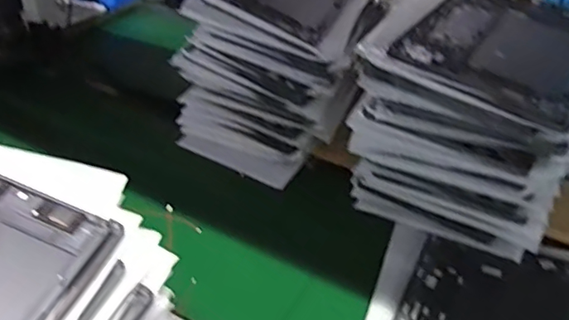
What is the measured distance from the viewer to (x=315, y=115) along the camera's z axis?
703mm

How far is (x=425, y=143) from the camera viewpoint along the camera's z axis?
22.06 inches

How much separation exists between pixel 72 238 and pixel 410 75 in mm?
328

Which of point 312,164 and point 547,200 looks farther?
point 312,164

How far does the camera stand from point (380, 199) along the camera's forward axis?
682 millimetres

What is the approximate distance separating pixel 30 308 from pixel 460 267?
1.504 ft

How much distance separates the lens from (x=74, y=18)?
1132 mm

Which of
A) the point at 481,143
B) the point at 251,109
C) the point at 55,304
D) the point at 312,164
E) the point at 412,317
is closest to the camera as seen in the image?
the point at 55,304

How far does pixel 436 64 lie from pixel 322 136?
22.1cm

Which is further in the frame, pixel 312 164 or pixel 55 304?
pixel 312 164

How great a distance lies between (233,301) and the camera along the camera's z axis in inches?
22.55

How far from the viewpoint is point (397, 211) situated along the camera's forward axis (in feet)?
2.219

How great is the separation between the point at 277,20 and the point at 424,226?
314 mm

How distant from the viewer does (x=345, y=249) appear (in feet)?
3.227

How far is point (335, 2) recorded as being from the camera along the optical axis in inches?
29.59

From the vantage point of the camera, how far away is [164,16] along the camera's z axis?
1.239 meters

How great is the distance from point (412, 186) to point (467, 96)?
0.164 m

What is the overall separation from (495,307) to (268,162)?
0.335m

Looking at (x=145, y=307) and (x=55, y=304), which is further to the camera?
(x=145, y=307)

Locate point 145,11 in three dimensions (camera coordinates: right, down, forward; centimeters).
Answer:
(-32.8, -35.1, 122.3)

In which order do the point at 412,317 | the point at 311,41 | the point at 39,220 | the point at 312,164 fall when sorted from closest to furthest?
the point at 39,220 < the point at 412,317 < the point at 311,41 < the point at 312,164

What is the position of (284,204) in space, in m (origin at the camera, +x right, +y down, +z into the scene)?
(-0.001, 0.085, 1.038)

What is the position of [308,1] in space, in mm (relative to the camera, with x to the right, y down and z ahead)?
(33, -222, 738)
